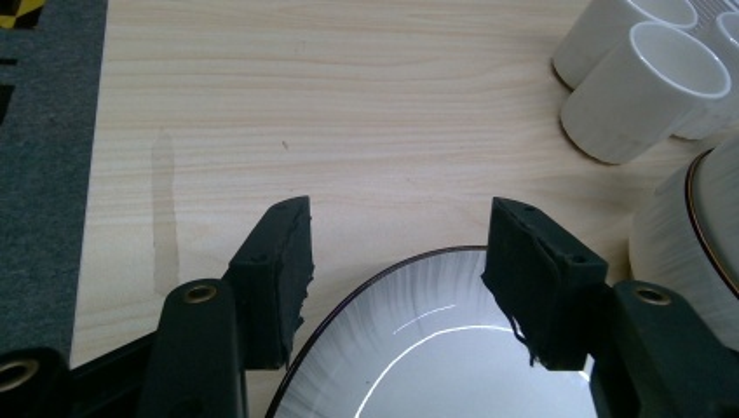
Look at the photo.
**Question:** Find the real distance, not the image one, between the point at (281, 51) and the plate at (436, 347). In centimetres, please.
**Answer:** Around 20 cm, point to point.

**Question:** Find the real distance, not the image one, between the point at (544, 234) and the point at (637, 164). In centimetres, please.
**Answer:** Around 24 cm, point to point.

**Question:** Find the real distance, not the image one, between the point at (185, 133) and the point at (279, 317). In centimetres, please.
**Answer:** Around 15 cm, point to point.

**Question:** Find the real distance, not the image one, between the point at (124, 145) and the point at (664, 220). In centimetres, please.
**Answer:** Around 26 cm, point to point.

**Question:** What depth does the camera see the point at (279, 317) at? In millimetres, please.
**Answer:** 77 mm, roughly.

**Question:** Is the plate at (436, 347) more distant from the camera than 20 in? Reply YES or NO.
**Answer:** NO.

